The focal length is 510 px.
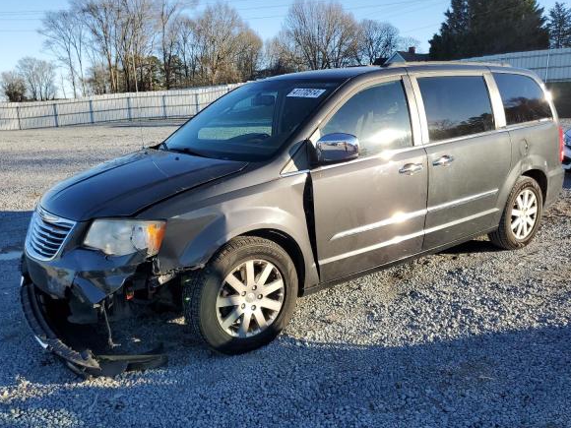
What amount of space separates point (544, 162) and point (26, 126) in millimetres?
34816

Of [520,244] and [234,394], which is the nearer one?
[234,394]

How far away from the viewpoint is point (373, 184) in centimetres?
382

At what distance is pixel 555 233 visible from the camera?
5.88 meters

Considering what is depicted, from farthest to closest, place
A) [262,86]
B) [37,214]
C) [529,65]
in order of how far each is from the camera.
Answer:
[529,65] > [262,86] > [37,214]

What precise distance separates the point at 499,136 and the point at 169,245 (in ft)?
10.9

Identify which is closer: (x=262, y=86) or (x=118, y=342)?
(x=118, y=342)

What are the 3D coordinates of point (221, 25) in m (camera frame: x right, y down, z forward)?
(-9.27, -27.21, 73.76)

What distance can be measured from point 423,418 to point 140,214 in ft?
6.41

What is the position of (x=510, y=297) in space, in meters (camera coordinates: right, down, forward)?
(1.84, 0.68, 4.17)

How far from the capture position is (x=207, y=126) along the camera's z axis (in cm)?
450

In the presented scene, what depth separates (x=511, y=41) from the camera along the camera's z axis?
56064 millimetres

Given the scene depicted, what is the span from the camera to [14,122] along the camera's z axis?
1305 inches

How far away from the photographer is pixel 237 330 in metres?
3.39

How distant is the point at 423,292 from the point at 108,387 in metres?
2.58

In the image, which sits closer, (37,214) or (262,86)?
(37,214)

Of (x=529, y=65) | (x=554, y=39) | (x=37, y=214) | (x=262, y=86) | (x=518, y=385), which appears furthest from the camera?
(x=554, y=39)

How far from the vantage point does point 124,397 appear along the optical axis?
2989 millimetres

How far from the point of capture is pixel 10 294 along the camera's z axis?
4479mm

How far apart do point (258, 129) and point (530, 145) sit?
9.44ft

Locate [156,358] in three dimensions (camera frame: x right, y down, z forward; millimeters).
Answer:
(-819, 916, 3275)

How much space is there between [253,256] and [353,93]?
1.50m

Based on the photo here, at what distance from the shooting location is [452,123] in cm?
446
